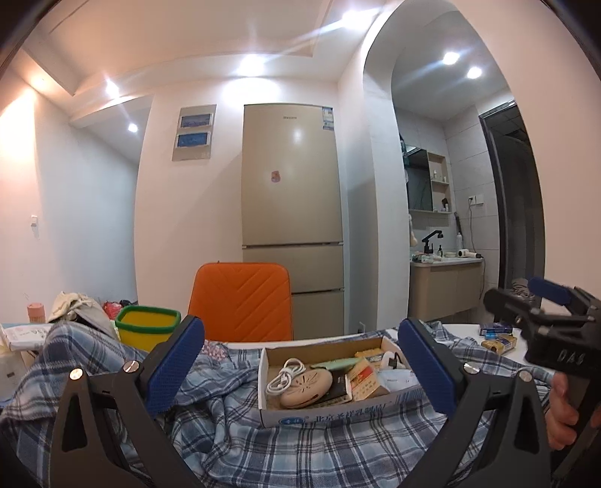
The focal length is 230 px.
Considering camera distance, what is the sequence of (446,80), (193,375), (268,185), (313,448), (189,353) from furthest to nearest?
(446,80)
(268,185)
(193,375)
(313,448)
(189,353)

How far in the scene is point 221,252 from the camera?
1.595 meters

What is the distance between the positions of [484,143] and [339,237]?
69.00 inches

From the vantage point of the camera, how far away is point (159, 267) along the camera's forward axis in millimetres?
1513

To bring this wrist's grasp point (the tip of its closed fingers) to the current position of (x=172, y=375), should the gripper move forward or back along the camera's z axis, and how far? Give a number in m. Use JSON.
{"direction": "back", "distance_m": 0.055}

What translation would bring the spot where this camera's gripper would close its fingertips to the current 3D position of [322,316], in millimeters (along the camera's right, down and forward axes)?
(124, 314, 1059)

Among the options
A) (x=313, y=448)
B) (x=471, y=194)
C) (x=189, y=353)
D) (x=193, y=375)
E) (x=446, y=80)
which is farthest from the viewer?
(x=471, y=194)

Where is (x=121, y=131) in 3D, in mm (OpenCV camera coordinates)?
(-2164, -1445, 1895)

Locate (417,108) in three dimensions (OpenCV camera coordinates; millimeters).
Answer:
(1190, -1440, 1784)

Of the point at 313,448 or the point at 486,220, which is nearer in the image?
the point at 313,448

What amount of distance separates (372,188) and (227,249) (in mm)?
1070

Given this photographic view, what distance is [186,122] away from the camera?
4.941 feet

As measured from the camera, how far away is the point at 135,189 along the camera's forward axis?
9.419ft

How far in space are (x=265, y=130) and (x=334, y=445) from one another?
1.296 m

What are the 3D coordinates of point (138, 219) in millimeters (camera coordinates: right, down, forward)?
(-1250, -240, 1470)

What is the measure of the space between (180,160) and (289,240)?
3.751ft

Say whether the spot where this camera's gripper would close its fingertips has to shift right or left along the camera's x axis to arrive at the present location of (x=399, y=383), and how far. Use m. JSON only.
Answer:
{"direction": "right", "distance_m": 0.141}

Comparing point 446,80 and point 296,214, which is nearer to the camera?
point 296,214

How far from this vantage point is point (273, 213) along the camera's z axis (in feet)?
3.733

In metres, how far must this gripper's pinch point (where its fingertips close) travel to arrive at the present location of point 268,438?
0.202

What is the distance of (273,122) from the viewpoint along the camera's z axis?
44.34 inches

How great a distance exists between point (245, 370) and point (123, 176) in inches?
141.34

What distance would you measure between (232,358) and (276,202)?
0.860m

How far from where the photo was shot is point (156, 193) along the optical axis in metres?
1.492

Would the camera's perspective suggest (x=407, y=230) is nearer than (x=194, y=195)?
Yes

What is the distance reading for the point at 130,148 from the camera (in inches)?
92.27

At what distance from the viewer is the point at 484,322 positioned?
1.481m
